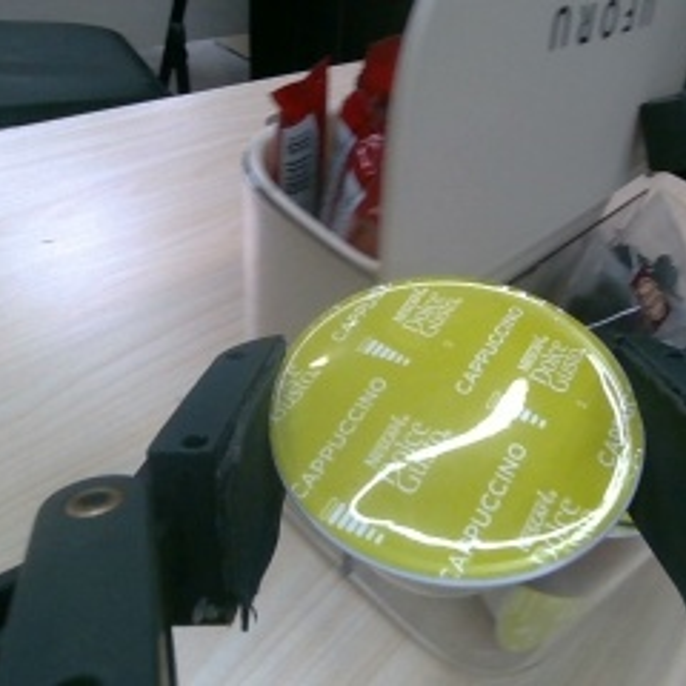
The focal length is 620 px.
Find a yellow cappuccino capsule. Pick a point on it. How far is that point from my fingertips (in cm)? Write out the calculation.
Where the fingertips would meet: at (441, 384), depth ≈ 11.4 cm
Yellow cappuccino capsule: at (458, 421), depth ≈ 8.1 cm
Forward = object depth − fingertip depth = 8.1 − 11.4 = -3.3 cm
Right of the fingertips ≈ -0.1 cm
Down from the fingertips ≈ 0.3 cm
Distance = √(forward² + right² + down²) = √((-3.3)² + (-0.1)² + 0.3²) = 3.3 cm
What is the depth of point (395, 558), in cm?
7.0
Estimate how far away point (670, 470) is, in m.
0.079
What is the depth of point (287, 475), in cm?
7.8
